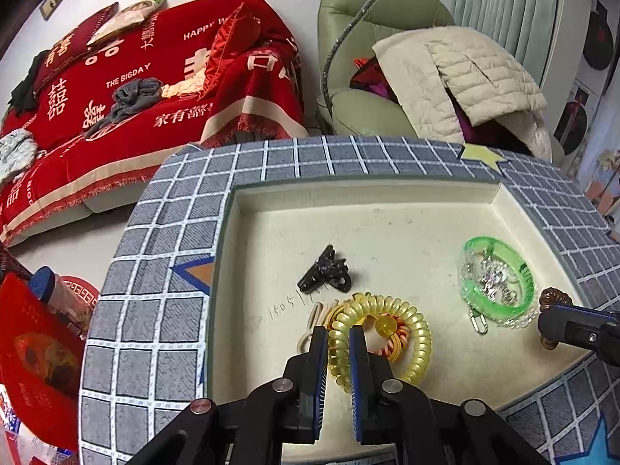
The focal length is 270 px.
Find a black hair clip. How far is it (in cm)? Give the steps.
Location: (330, 271)
Endpoints: (312, 265), (346, 292)
Apparent span = √((346 - 312)² + (292 - 265)²) = 43 px
Real span ≈ 3.1 cm
Distance = focal length · real span / apparent span = 270 · 3.1 / 43 = 19.5 cm
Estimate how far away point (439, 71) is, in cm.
50.8
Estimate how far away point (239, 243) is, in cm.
21.2
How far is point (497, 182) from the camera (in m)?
0.260
